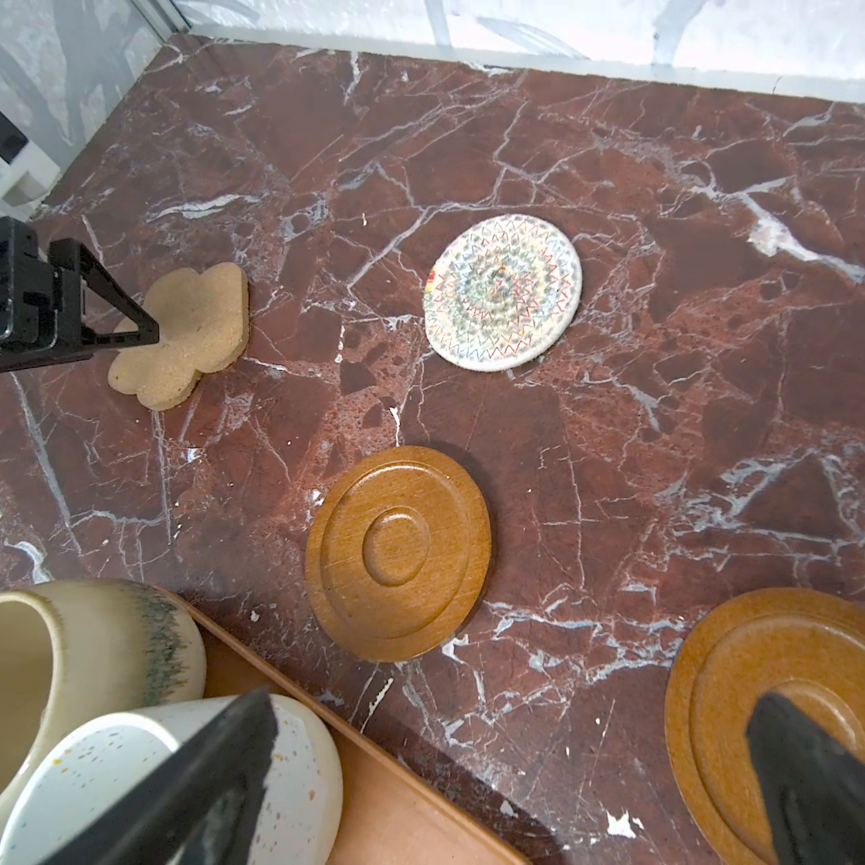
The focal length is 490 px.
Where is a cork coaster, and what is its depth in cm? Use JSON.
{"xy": [197, 304], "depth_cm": 37.9}
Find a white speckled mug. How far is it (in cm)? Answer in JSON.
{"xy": [115, 749], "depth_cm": 19.4}
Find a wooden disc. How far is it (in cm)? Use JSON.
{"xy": [399, 551], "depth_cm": 27.1}
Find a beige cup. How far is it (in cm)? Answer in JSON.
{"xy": [63, 653], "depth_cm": 20.2}
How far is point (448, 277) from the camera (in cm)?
32.6
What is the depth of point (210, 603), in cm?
29.7
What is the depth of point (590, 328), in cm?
29.3
